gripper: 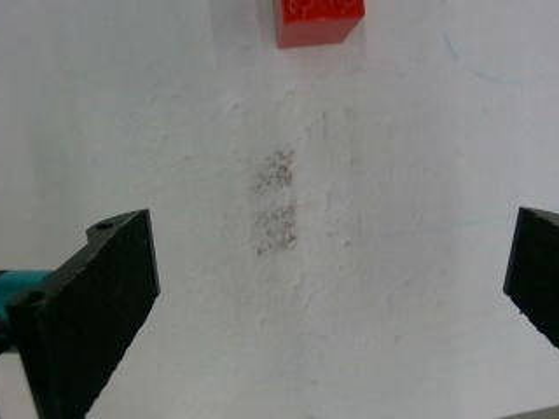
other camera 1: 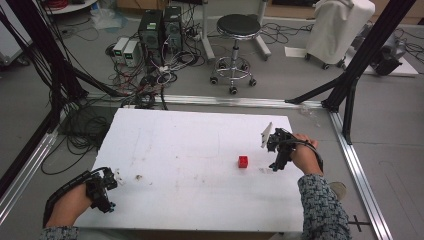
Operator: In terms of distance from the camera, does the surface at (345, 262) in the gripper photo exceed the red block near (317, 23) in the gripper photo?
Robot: Yes
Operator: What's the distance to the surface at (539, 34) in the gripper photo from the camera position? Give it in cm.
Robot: 18.7 cm
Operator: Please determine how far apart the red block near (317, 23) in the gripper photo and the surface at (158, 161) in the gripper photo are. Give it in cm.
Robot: 9.5 cm
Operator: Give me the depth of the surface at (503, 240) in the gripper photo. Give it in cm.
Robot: 20.3 cm
